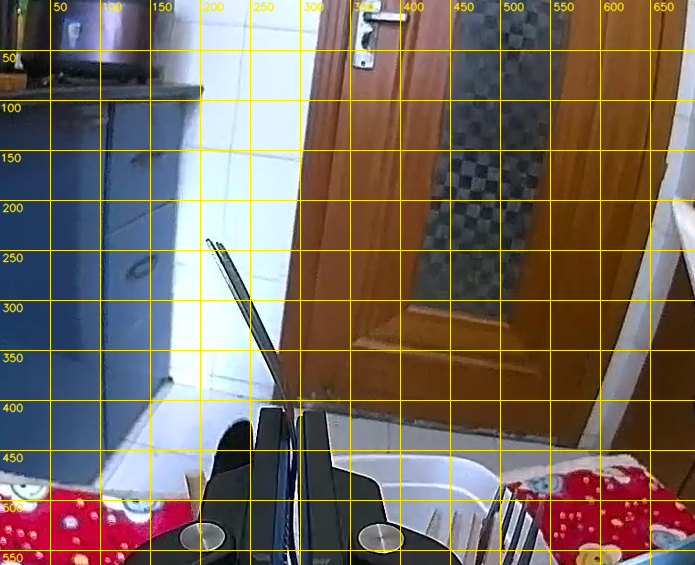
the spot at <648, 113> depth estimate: 46.5 inches.
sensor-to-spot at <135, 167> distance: 39.9 inches.
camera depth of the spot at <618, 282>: 51.9 inches.
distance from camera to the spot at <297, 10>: 45.9 inches.
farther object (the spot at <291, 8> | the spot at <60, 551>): The spot at <291, 8>.
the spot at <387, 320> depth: 54.9 inches.
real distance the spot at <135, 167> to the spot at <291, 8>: 20.1 inches.
